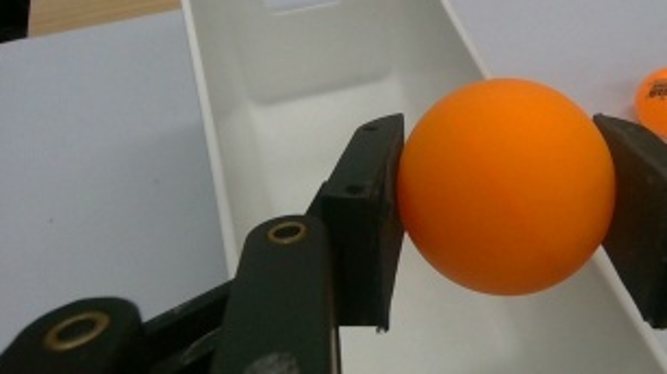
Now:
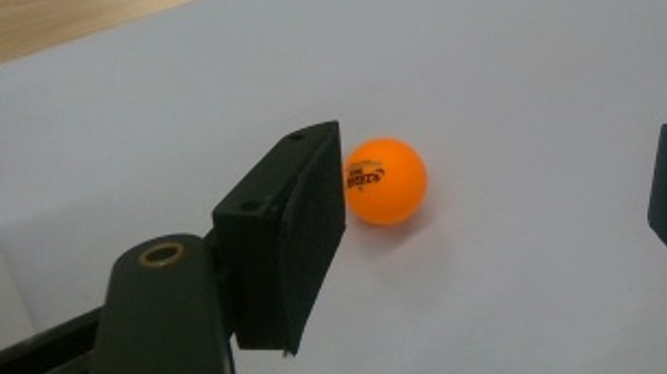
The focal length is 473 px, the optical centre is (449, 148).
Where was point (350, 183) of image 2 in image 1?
[652, 95]
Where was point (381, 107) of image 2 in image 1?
[655, 53]
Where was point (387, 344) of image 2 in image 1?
hidden
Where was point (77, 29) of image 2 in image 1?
out of view
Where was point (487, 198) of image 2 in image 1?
out of view
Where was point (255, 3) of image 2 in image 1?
out of view
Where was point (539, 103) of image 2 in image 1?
out of view
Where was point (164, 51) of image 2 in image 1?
out of view
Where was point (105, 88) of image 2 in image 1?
out of view
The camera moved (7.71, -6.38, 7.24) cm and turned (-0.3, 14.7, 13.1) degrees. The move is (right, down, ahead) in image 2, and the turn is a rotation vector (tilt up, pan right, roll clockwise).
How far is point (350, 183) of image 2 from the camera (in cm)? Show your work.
In image 1: (652, 95)
Lens distortion: small
Without the rotation = (652, 95) rotated by (0.3, -14.7, -13.1) degrees = (505, 68)
Shift in x = 505 - 350 = 155 px
Pixels from centre = 505 - 449 = 56 px
Depth = (focal length * move right - pixels from centre * move ahead) / shift = (473 * 7.71 - 56 * 7.24) / 155 = (3646.83 - 405.44) / 155 = 3241.39 / 155 = 20.9 cm
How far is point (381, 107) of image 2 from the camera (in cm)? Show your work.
In image 1: (655, 53)
Lens distortion: small
Without the rotation = (655, 53) rotated by (0.3, -14.7, -13.1) degrees = (499, 29)
Shift in x = 499 - 381 = 118 px
Pixels from centre = 499 - 449 = 50 px
Depth = (focal length * move right - pixels from centre * move ahead) / shift = (473 * 7.71 - 50 * 7.24) / 118 = (3646.83 - 362) / 118 = 3284.83 / 118 = 27.8 cm
